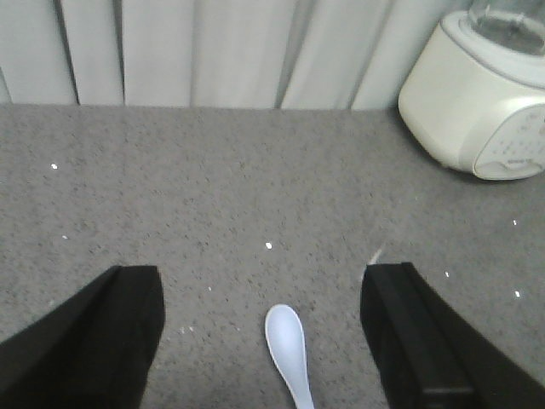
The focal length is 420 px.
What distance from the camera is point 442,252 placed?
52.1cm

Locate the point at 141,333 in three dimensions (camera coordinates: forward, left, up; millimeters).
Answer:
(90, 25, -31)

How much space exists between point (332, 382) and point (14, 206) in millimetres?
375

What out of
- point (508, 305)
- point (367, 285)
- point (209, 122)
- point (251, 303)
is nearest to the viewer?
point (367, 285)

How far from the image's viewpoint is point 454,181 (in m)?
0.62

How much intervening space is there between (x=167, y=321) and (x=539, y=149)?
0.53 metres

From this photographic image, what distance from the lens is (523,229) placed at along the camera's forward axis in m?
0.57

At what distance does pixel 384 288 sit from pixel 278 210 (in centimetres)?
42.7

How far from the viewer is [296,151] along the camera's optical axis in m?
0.61

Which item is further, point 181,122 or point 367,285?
point 181,122

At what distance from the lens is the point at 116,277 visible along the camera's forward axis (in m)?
0.10

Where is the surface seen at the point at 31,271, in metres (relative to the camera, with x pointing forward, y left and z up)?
(0.411, 0.223, -0.082)

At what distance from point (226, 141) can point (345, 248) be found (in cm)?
22.8

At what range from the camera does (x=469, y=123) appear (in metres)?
0.54

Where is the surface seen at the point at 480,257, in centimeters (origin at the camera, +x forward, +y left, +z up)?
(52.6, -27.3, -8.8)

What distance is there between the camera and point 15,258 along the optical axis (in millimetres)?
418

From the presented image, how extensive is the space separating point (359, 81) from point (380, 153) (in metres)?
0.13

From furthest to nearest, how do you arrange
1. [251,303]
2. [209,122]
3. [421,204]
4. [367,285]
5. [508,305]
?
[209,122], [421,204], [508,305], [251,303], [367,285]

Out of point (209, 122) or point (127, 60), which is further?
point (209, 122)

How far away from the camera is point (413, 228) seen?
541 mm

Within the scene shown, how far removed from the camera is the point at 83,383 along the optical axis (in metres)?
0.07

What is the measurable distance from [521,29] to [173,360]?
1.868 ft
